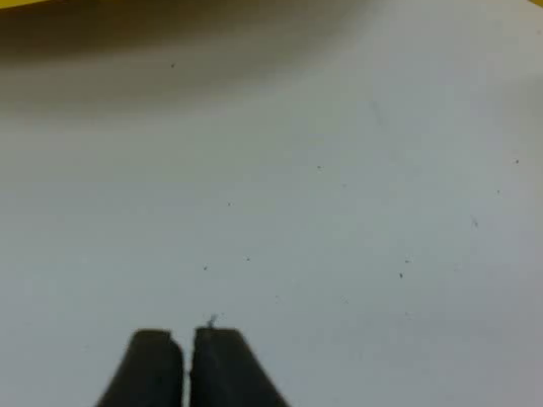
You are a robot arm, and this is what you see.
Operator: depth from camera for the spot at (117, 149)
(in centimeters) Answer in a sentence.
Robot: Measured from the camera, the spot at (117, 149) is 35.0 cm away.
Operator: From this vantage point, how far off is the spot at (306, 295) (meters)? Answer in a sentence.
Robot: Seen from the camera, the spot at (306, 295) lies at a depth of 0.296 m.
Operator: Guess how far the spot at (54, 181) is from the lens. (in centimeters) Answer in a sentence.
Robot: The spot at (54, 181) has a depth from the camera of 33.8 cm.
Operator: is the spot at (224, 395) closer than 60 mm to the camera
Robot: no
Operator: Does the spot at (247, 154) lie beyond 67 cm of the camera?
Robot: no
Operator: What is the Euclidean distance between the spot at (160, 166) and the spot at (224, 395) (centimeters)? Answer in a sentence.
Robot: The actual distance between the spot at (160, 166) and the spot at (224, 395) is close to 25.1 cm.
